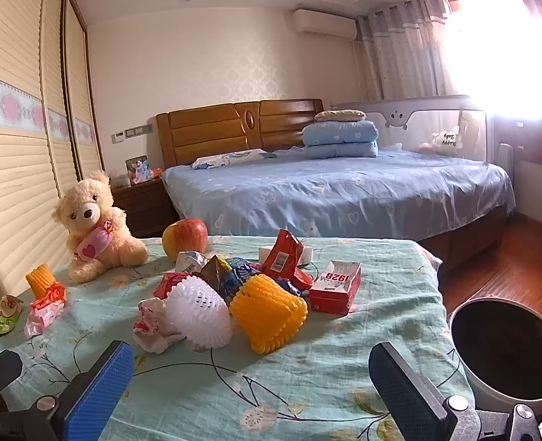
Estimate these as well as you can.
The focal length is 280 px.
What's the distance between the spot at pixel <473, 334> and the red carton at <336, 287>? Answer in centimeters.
23.7
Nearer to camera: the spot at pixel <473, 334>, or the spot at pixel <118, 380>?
spot at pixel <118, 380>
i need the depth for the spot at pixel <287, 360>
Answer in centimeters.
25.4
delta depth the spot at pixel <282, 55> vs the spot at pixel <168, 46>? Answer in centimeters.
46.4
